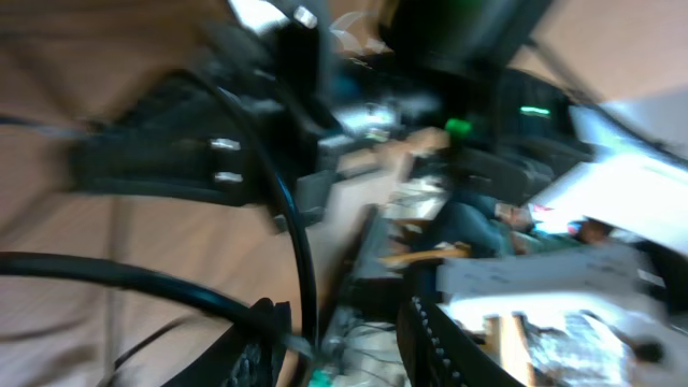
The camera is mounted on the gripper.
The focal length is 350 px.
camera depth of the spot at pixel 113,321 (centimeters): 25.6
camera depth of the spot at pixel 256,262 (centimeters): 38.9
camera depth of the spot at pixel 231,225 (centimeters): 36.7
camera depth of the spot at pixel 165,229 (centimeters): 30.3
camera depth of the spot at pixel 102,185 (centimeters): 14.3
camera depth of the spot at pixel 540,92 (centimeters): 20.5
